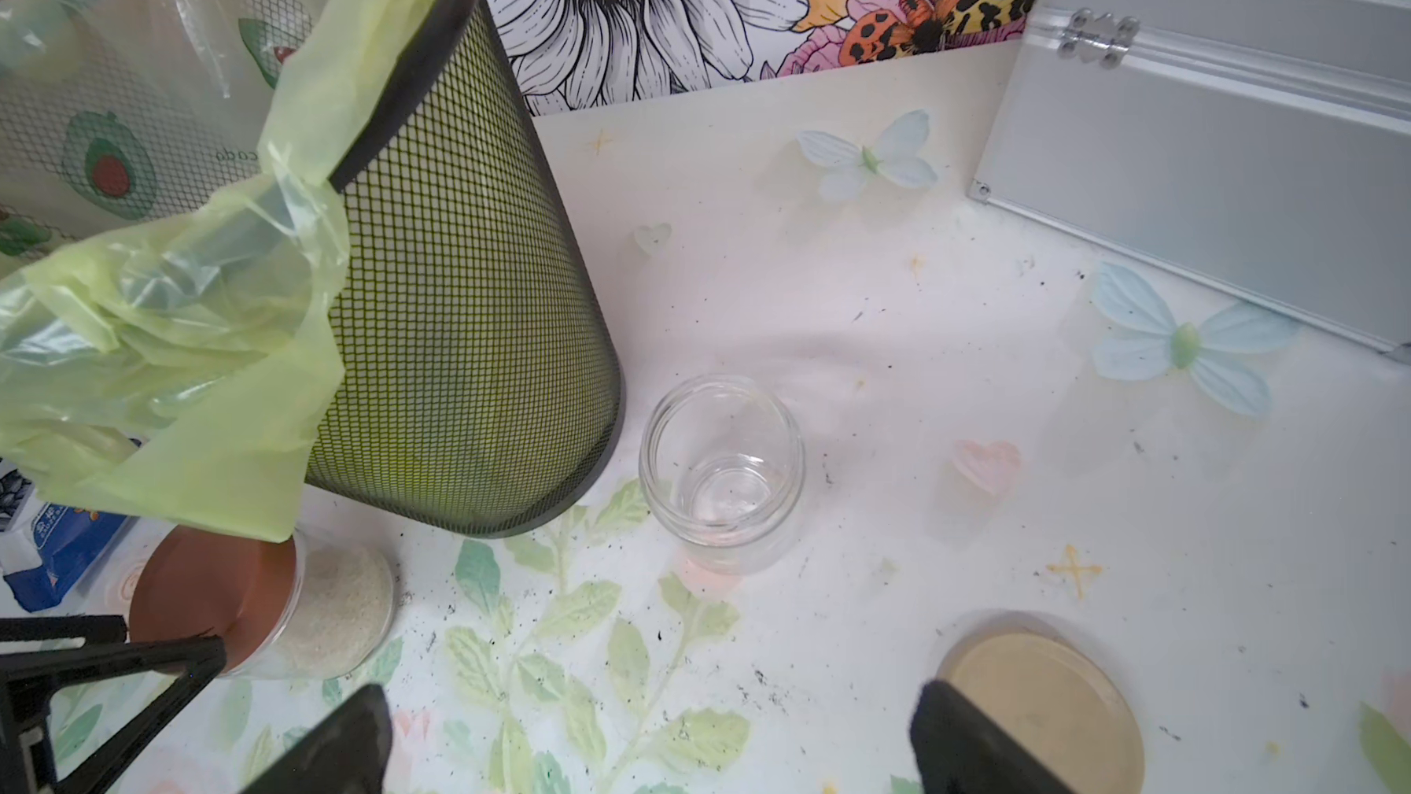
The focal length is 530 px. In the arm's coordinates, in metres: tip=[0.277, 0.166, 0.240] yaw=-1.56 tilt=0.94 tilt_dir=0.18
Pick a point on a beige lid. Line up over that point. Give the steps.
Beige lid: pixel (1050, 698)
Going straight down, the gripper lands at: (750, 688)
Offset right in the image ≈ 0.146 m
Offset up in the image ≈ -0.003 m
Image right, in the arm's axes = (cos(yaw), sin(yaw)) = (cos(-1.56), sin(-1.56)) = (0.011, -1.000)
Image up, in the arm's axes = (-sin(yaw), cos(yaw)) = (1.000, 0.011)
Move = offset right * image right + offset up * image up = 0.146 * (0.011, -1.000) + (-0.003) * (1.000, 0.011) = (-0.001, -0.146) m
New position = tip + move = (0.277, 0.166) + (-0.001, -0.146) = (0.276, 0.020) m
Distance to move = sqrt((-0.001)^2 + (-0.146)^2) = 0.146 m
Lined up to begin with (within 0.02 m)? 0.146 >= 0.02, so no
